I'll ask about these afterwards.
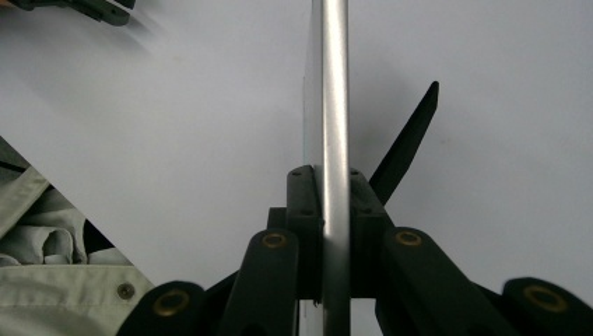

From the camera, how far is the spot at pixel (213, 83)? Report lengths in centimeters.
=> 27.4 cm.
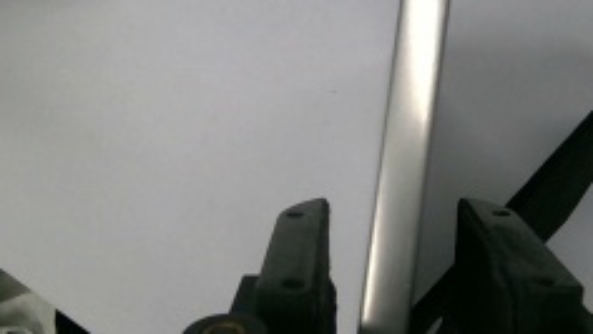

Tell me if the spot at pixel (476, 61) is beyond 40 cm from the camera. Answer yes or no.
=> No.
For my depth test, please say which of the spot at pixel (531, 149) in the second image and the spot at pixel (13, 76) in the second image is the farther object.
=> The spot at pixel (13, 76) in the second image.
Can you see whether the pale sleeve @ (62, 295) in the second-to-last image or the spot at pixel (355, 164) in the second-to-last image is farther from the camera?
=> The pale sleeve @ (62, 295) in the second-to-last image.
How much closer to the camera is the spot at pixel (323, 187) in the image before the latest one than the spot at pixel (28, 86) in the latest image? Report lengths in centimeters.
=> 22.1 cm.
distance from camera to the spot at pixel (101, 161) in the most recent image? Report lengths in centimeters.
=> 27.8 cm.
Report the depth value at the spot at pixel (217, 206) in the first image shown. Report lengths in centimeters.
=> 26.4 cm.
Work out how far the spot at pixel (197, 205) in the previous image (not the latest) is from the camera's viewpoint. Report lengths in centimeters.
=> 26.6 cm.
